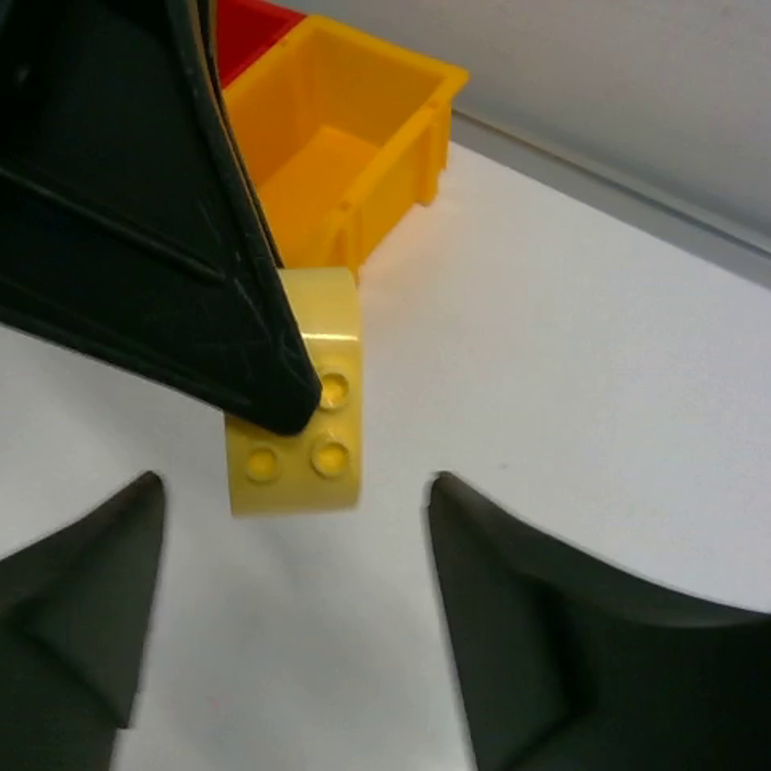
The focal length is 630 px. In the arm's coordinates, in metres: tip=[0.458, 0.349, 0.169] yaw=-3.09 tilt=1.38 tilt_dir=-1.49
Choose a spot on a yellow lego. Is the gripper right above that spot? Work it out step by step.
Yellow lego: pixel (305, 473)
Spot straight below the gripper: (296, 488)
Offset right in the picture: about 0.004 m
Offset up in the picture: about -0.001 m
Picture right, in the arm's axes = (cos(yaw), sin(yaw)) = (cos(-3.09), sin(-3.09)) = (-0.999, -0.052)
Picture up, in the arm's axes = (-sin(yaw), cos(yaw)) = (0.052, -0.999)
Move = offset right * picture right + offset up * picture up = 0.004 * (-0.999, -0.052) + (-0.001) * (0.052, -0.999) = (-0.004, 0.001) m
New position = tip + move = (0.458, 0.349) + (-0.004, 0.001) = (0.454, 0.350) m
Distance to move = sqrt((-0.004)^2 + 0.001^2) = 0.004 m
Lined up (within 0.02 m)? 0.004 < 0.02, so yes
